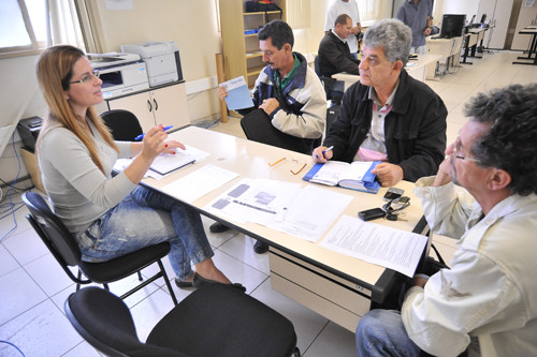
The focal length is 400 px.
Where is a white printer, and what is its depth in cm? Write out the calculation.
Location: (158, 60)
Opposite edges: (133, 43), (182, 77)
Span in the image = √((182 − 133)² + (77 − 43)²) = 60 px
Real span ≈ 45.8 cm
Depth = focal length × real span ÷ span in the image = 400 × 45.8 ÷ 60 = 305.3 cm
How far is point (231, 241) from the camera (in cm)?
205.1
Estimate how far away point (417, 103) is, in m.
1.48
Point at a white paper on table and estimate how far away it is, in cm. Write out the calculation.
Location: (376, 243)
Opposite edges: (329, 232), (421, 254)
Span in the image = √((421 − 329)² + (254 − 232)²) = 95 px
Real span ≈ 25.8 cm
Depth = focal length × real span ÷ span in the image = 400 × 25.8 ÷ 95 = 108.6 cm
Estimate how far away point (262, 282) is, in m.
1.76
